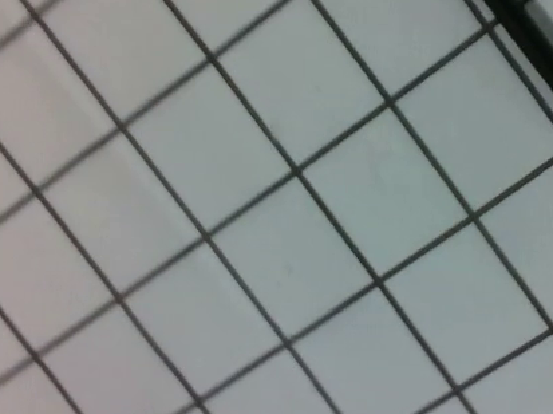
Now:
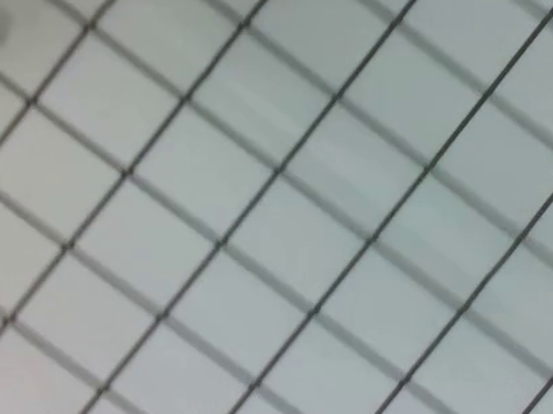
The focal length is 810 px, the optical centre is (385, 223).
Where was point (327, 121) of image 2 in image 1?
out of view
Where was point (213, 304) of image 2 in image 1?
[299, 38]
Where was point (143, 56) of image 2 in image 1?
out of view
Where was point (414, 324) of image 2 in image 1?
[532, 135]
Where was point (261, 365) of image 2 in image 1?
[335, 130]
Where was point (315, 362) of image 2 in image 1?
[399, 146]
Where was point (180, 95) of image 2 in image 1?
out of view
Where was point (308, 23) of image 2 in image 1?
out of view
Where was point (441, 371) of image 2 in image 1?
[545, 201]
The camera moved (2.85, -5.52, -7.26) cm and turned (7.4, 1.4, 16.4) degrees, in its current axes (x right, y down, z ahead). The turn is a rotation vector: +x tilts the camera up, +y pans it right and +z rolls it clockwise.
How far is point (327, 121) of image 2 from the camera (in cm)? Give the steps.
Same point in image 1: out of view, so can't triangulate
Depth ≈ 36.8 cm
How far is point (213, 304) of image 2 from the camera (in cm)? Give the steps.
Same point in image 1: (299, 38)
Lens distortion: small
With the camera's turn undone = (299, 38) rotated by (-7.4, -1.4, -16.4) degrees = (248, 178)
Disparity in y = 178 − 304 = -126 px
Pixels from centre = 178 − 223 = -45 px
Depth = (focal length × move down − pixels from centre × move ahead) / disparity = (810 × (-5.52) − (-45) × (-7.26)) / (-126) = (-4471.2 − 326.7) / (-126) = -4797.9 / (-126) = 38.1 cm
